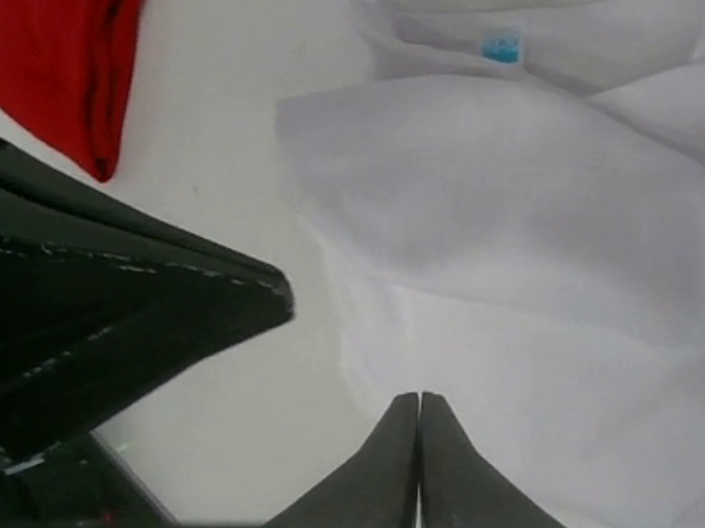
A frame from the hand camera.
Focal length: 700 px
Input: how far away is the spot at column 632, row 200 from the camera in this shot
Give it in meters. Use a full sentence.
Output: The depth of the spot at column 632, row 200 is 0.245 m.
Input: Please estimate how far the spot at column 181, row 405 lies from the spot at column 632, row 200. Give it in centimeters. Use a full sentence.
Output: The vector from the spot at column 181, row 405 to the spot at column 632, row 200 has a length of 39.3 cm.
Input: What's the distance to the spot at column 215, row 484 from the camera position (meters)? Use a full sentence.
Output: The spot at column 215, row 484 appears at a camera distance of 0.525 m.
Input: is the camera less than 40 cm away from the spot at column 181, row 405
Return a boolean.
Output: False
